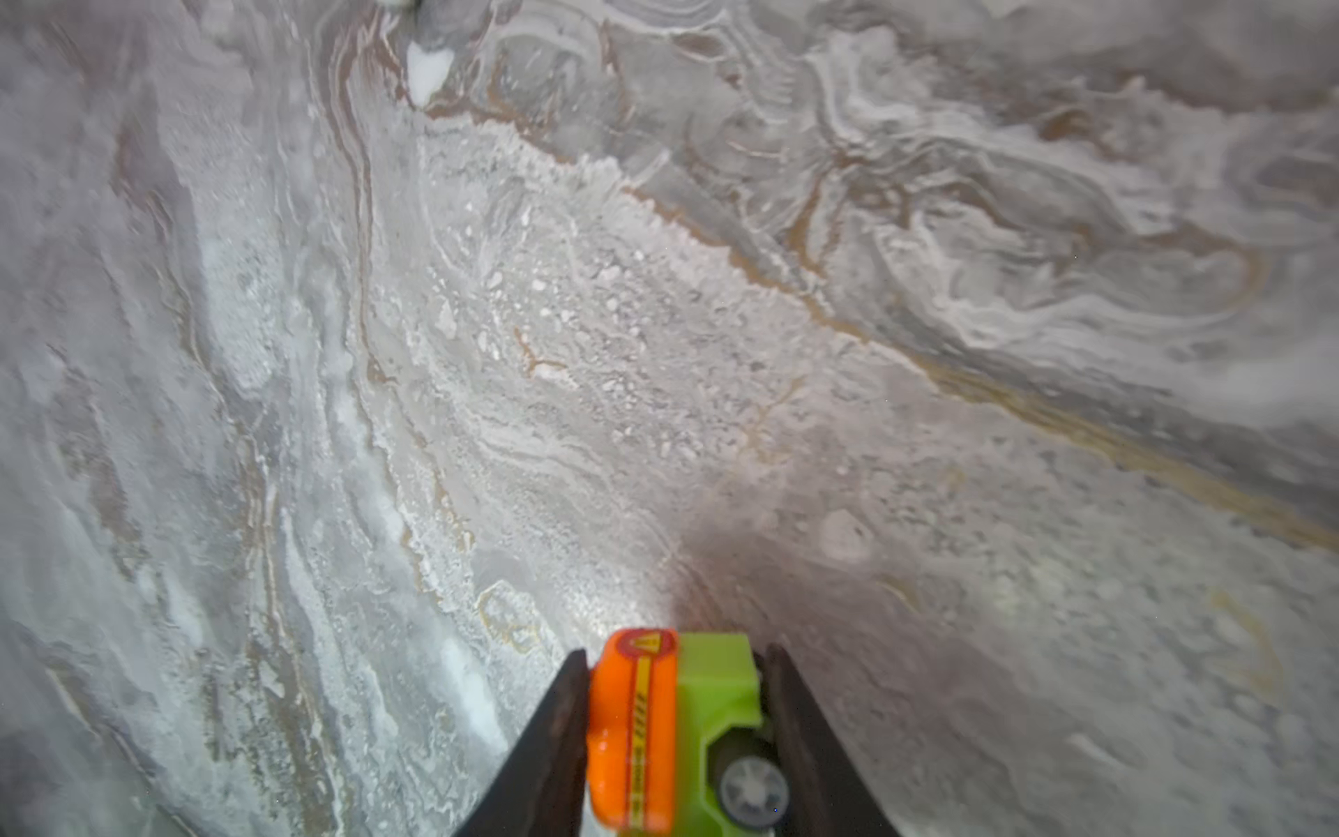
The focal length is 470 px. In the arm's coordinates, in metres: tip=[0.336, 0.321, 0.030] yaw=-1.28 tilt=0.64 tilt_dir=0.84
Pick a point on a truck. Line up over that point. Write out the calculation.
Truck: at (674, 723)
Going straight down, the gripper lands at: (673, 678)
Offset right in the picture ~ 0.005 m
Offset up in the picture ~ 0.000 m
Picture right, in the arm's axes = (cos(yaw), sin(yaw)) = (cos(-1.28), sin(-1.28)) = (0.287, -0.958)
Picture up, in the arm's axes = (-sin(yaw), cos(yaw)) = (0.958, 0.287)
Move = offset right * picture right + offset up * picture up = 0.005 * (0.287, -0.958) + 0.000 * (0.958, 0.287) = (0.001, -0.005) m
Goal = tip + move = (0.336, 0.321) + (0.001, -0.005) = (0.337, 0.316) m
Length of the move = sqrt(0.001**2 + (-0.005)**2) = 0.005 m
Lined up to begin with (within 0.02 m)? 0.005 < 0.02, so yes
